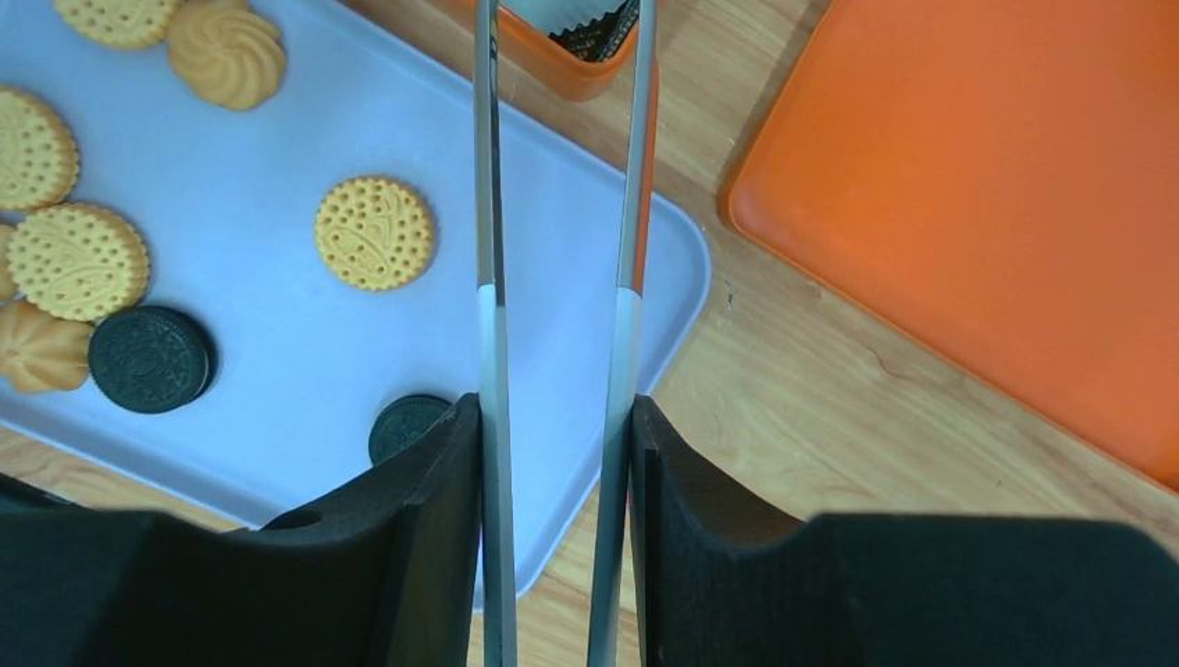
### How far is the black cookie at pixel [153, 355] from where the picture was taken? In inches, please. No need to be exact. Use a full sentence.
The black cookie at pixel [153, 355] has a depth from the camera of 10 inches.

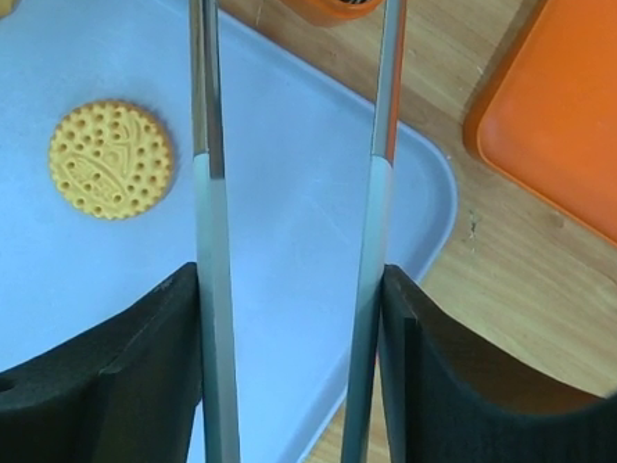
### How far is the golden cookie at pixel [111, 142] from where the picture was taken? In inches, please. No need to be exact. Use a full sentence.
The golden cookie at pixel [111, 142] has a depth from the camera of 9 inches.

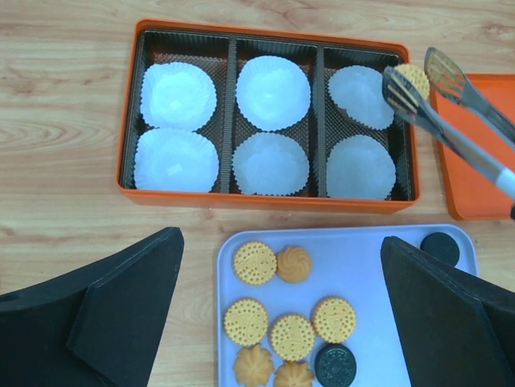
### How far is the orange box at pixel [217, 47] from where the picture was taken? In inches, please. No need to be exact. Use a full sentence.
The orange box at pixel [217, 47] has a depth from the camera of 16 inches.

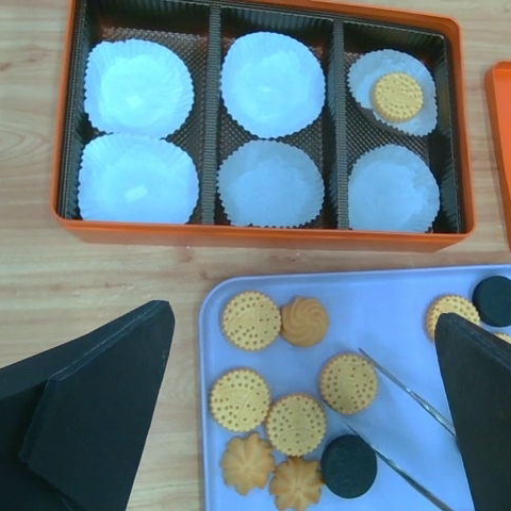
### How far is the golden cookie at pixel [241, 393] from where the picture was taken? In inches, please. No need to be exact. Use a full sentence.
The golden cookie at pixel [241, 393] has a depth from the camera of 14 inches.

